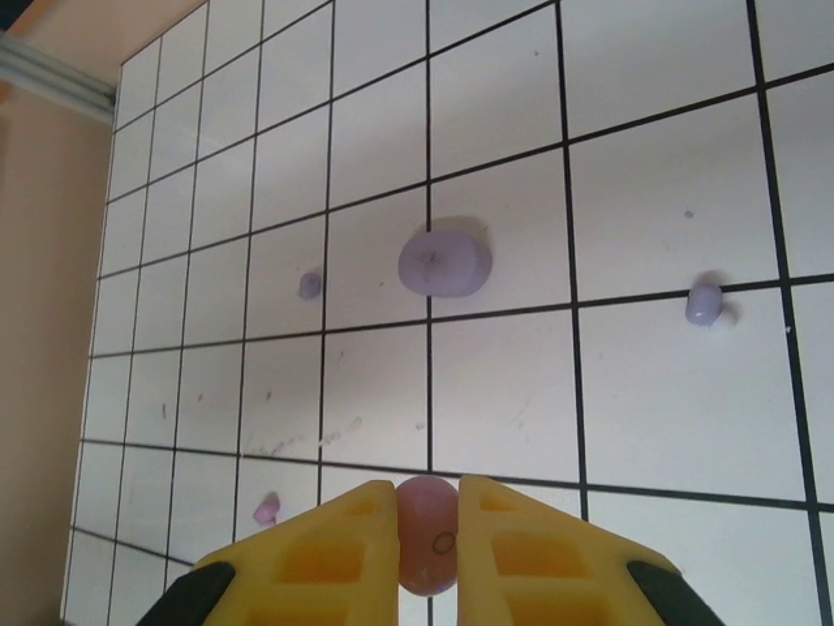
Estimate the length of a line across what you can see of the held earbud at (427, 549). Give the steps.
True size ≈ 2.0 cm
Edges: (427, 475), (427, 596)
Size in pixels = 596 - 475 = 121 px
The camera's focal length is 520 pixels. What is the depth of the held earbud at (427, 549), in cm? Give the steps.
Depth = focal length · true size / size in pixels = 520 · 2.0 / 121 = 8.6 cm
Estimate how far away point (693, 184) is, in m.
0.267
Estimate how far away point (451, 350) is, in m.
0.337
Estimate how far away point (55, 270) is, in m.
0.679
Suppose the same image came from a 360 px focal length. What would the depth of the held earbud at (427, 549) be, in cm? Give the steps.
Depth = focal length · true size / size in pixels = 360 · 2.0 / 121 = 6.0 cm
